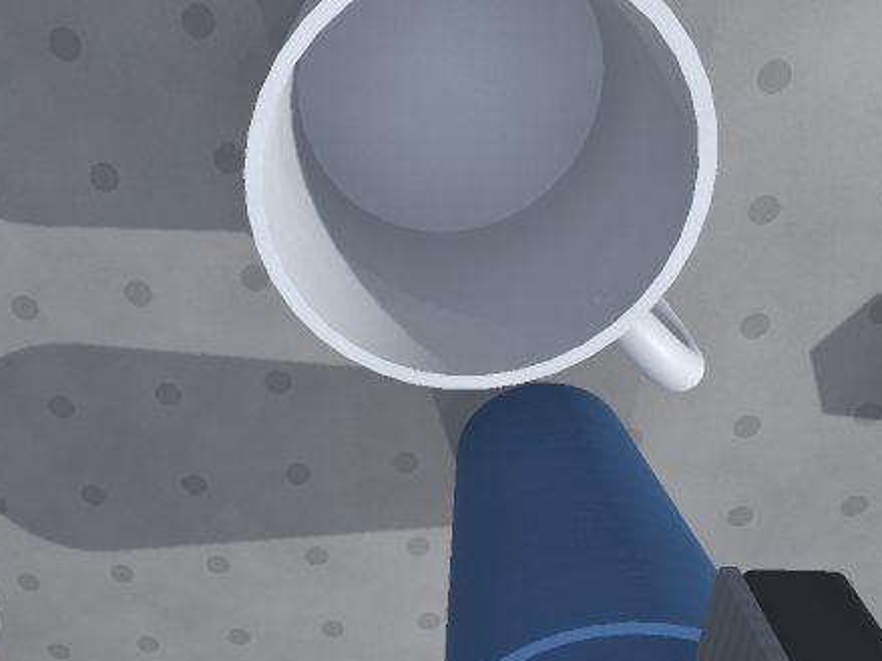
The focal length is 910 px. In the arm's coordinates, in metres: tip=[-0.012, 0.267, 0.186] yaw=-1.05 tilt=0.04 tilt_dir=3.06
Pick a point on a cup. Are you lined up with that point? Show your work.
Cup: pixel (551, 579)
Where the gripper would land: (366, 186)
Gap right in the picture ≈ 0.040 m
Gap up in the picture ≈ -0.053 m
Picture right, in the arm's axes = (cos(yaw), sin(yaw)) = (cos(-1.05), sin(-1.05)) = (0.498, -0.867)
Picture up, in the arm's axes = (-sin(yaw), cos(yaw)) = (0.867, 0.498)
Move = gap right × picture right + gap up × picture up = 0.040 × (0.498, -0.867) + (-0.053) × (0.867, 0.498) = (-0.026, -0.061) m
New position = tip + move = (-0.012, 0.267) + (-0.026, -0.061) = (-0.038, 0.206) m
Length of the move = √((-0.026)² + (-0.061)²) = 0.066 m
Lined up (within 0.02 m)? 0.066 ≥ 0.02, so no
